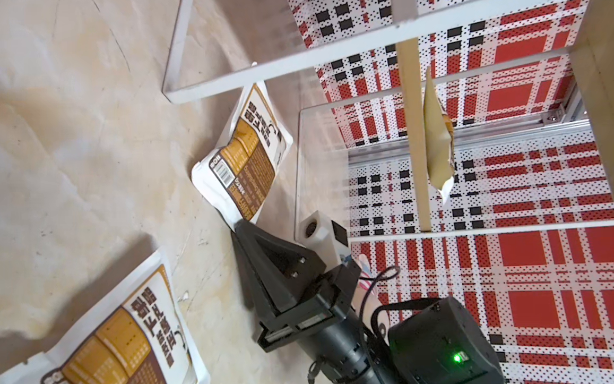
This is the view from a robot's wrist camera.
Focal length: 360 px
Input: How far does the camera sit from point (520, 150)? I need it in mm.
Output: 926 millimetres
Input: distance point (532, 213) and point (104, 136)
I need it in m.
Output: 0.891 metres
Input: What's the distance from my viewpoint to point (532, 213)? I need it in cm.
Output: 86.6 centimetres
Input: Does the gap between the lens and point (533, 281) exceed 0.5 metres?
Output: yes
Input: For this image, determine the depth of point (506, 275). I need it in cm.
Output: 83.1 centimetres
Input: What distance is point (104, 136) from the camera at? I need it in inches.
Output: 7.4 inches
